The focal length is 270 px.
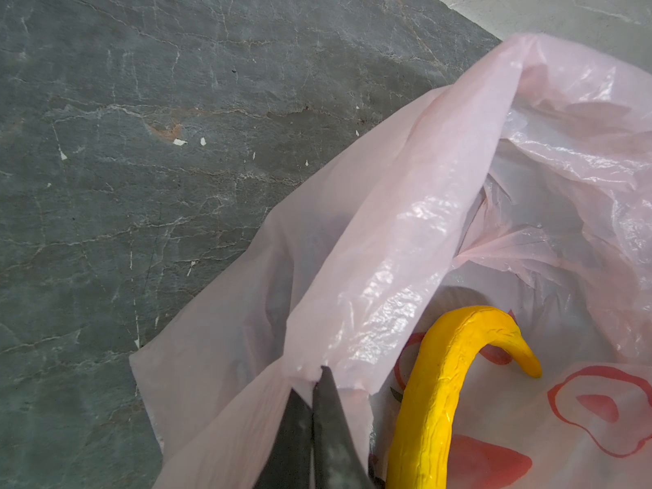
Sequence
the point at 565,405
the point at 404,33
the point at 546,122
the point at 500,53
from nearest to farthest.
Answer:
the point at 500,53 < the point at 546,122 < the point at 565,405 < the point at 404,33

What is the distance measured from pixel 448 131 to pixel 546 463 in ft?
0.700

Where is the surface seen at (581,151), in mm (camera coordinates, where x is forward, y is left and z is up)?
(142, -128, 44)

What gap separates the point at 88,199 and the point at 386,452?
23.2 cm

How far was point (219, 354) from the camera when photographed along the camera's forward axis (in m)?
0.153

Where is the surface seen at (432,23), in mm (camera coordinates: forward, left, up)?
(312, -121, 238)

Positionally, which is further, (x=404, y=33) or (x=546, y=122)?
(x=404, y=33)

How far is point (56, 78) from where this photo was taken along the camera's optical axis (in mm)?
146

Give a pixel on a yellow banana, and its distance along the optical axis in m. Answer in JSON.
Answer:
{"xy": [439, 381], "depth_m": 0.177}

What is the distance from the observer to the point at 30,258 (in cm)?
12.8

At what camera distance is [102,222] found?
5.62 inches

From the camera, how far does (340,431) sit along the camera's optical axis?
0.062 metres

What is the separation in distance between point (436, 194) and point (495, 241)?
0.205 m

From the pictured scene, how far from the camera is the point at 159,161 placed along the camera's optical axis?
161mm

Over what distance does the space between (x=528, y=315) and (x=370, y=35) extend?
0.955 ft

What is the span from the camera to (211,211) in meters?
0.168

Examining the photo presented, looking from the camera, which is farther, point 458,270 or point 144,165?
point 458,270

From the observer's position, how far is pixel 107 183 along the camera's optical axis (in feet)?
0.483
